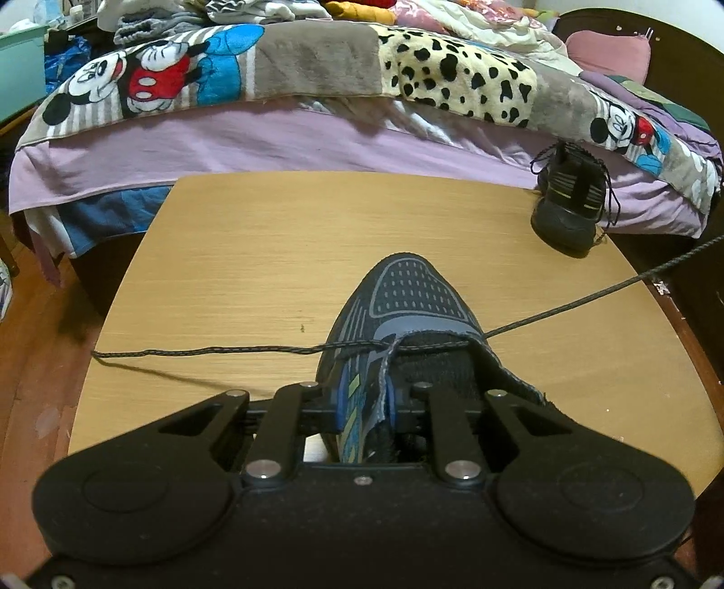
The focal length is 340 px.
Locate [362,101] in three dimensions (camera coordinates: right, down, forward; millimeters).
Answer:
(-1, -281, 444)

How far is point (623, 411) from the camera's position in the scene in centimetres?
22.3

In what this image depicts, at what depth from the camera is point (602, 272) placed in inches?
14.16

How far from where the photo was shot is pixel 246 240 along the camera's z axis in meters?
0.319

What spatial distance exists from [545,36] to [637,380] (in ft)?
5.144

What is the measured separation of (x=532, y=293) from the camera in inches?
12.40

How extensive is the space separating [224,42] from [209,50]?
25 mm

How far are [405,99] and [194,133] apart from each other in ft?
1.049

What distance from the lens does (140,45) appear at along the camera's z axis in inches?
13.12

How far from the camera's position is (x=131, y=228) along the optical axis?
1.501ft

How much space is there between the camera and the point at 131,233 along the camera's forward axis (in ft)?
1.519

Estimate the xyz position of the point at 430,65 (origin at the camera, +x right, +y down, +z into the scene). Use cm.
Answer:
(10.2, -34.3, 42.2)

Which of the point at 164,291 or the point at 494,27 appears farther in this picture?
the point at 494,27

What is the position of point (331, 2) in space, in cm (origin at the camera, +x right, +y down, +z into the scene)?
(-6.9, -62.6, 52.8)

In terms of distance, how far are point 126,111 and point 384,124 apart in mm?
401

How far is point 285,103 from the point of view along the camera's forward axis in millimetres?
422

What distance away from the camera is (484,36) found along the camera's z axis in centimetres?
100.2

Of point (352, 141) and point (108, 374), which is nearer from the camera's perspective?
point (108, 374)

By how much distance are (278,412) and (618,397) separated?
0.998 feet

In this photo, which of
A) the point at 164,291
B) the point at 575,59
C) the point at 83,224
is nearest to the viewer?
the point at 164,291

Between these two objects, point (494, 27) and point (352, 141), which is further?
point (494, 27)

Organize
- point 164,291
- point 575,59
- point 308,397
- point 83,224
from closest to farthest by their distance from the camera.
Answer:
point 308,397
point 164,291
point 83,224
point 575,59

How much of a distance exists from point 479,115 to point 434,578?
589 millimetres
